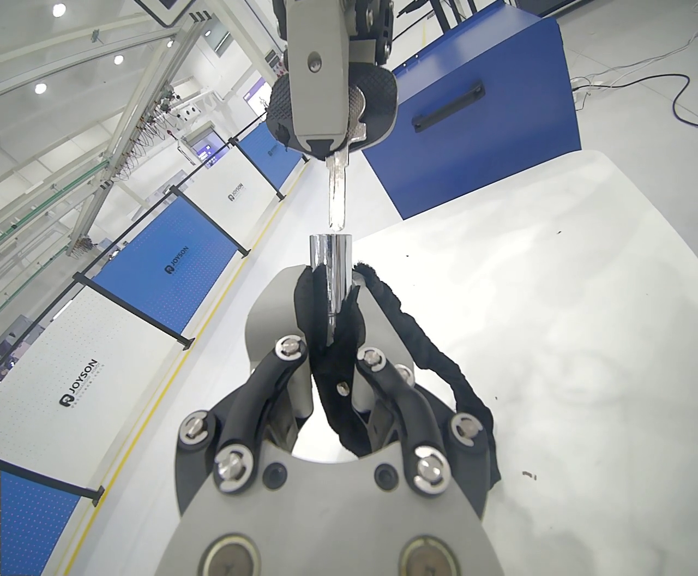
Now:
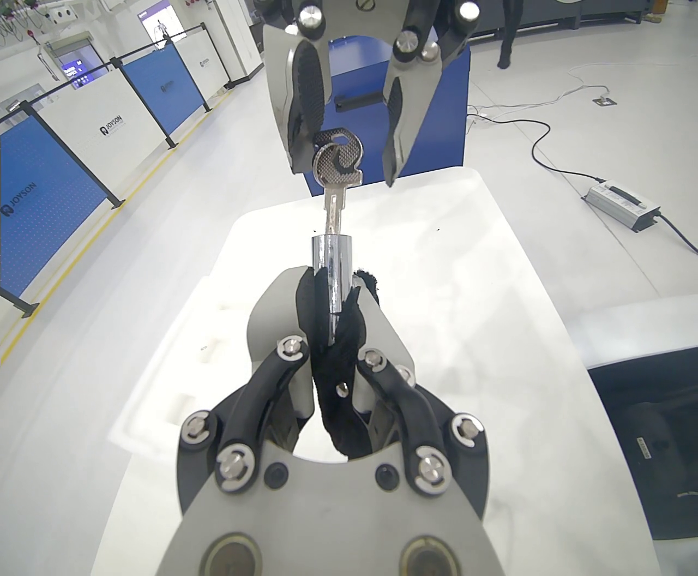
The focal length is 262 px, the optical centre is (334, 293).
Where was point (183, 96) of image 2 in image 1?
[285, 155]
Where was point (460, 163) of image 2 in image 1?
[577, 147]
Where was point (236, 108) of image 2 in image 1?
hidden
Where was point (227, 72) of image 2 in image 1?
hidden
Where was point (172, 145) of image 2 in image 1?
[281, 197]
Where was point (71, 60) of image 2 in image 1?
[202, 146]
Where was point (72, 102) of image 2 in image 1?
[206, 179]
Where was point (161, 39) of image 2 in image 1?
[264, 112]
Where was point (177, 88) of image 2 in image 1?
[280, 150]
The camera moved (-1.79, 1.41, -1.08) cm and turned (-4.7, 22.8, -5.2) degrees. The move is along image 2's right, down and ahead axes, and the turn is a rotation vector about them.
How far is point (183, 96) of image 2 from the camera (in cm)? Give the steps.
Same point in image 1: (285, 155)
Lens distortion: too large to triangulate
Estimated depth ≈ 388.7 cm
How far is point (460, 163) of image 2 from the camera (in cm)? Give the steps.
Same point in image 1: (577, 147)
Lens distortion: too large to triangulate
Estimated depth ≈ 63.1 cm
